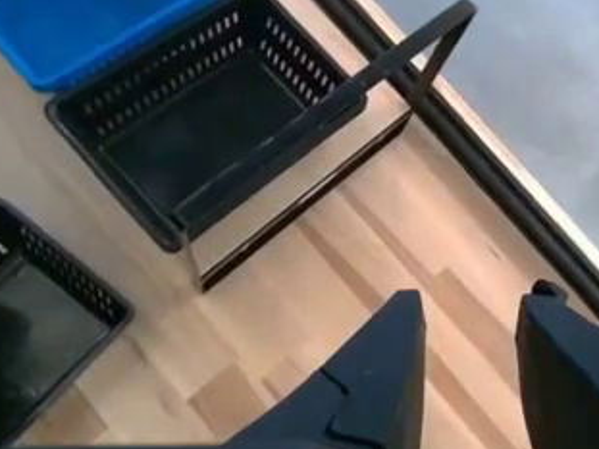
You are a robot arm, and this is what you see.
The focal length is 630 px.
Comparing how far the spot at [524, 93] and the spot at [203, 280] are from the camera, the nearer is the spot at [203, 280].
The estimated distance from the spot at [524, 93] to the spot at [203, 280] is 1.28 m.
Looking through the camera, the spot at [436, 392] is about 0.45 m away.
